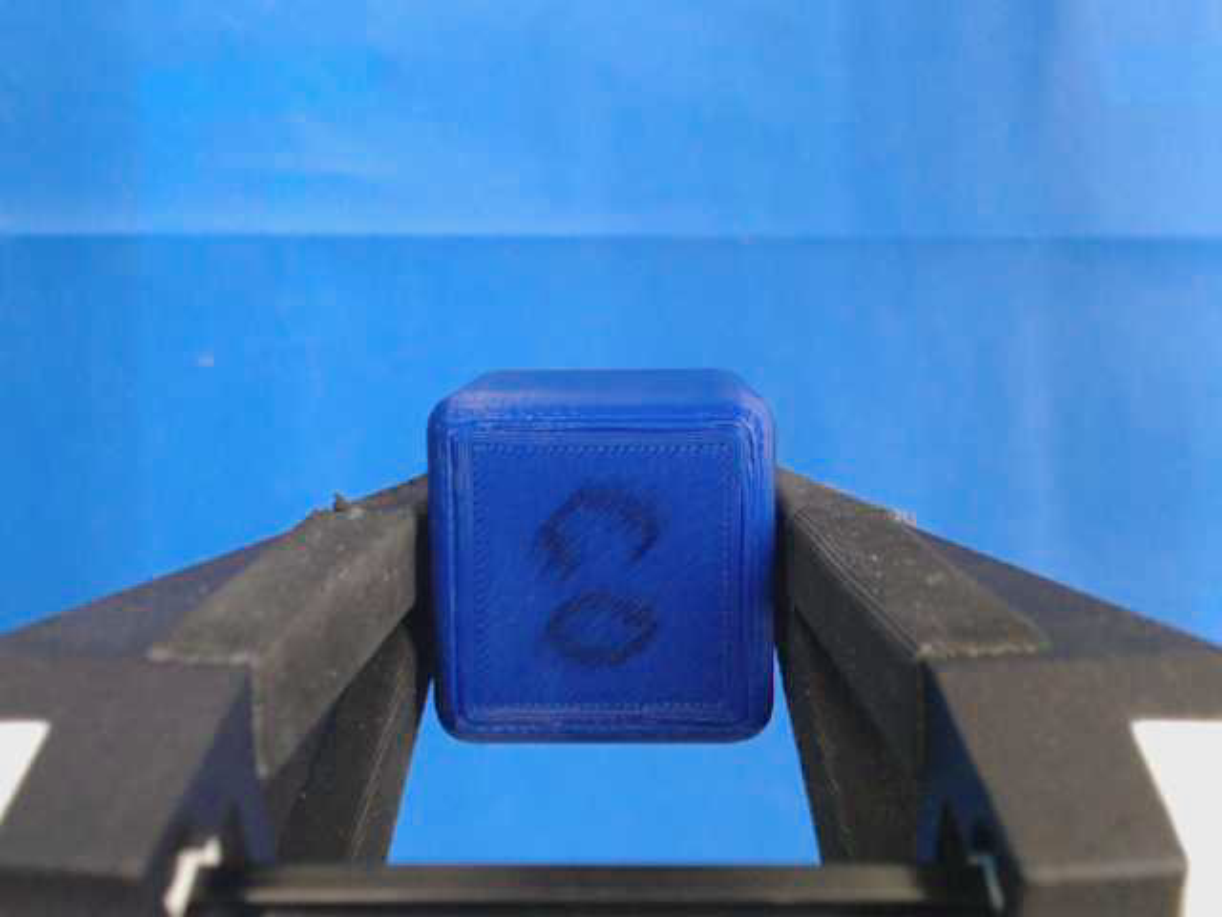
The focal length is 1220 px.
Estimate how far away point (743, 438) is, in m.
0.13
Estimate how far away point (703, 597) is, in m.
0.14
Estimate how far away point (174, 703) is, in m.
0.09
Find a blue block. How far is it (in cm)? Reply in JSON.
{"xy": [600, 497], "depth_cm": 13.4}
